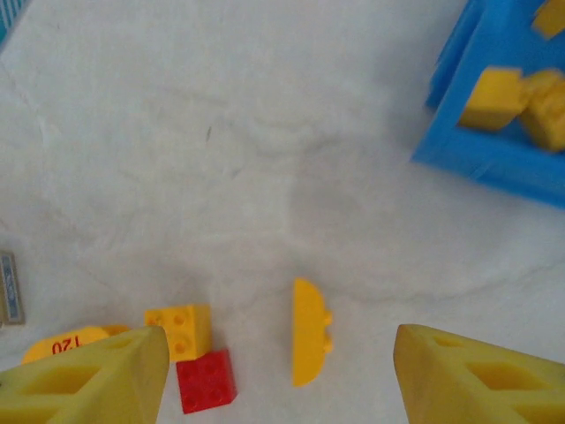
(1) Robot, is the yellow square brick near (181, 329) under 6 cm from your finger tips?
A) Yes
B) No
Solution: B
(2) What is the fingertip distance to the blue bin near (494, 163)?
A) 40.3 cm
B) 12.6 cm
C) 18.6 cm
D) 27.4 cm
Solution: C
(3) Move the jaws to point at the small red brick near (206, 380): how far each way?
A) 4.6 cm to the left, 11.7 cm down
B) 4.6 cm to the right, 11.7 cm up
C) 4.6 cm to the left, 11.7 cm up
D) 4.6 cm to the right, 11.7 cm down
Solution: A
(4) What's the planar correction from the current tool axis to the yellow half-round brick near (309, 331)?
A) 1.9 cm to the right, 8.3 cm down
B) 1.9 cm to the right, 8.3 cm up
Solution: A
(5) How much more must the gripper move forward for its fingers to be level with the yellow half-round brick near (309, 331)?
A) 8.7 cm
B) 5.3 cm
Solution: A
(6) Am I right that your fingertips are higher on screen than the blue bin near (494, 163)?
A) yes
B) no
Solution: B
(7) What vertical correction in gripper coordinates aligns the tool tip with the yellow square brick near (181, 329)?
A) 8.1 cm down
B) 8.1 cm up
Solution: A
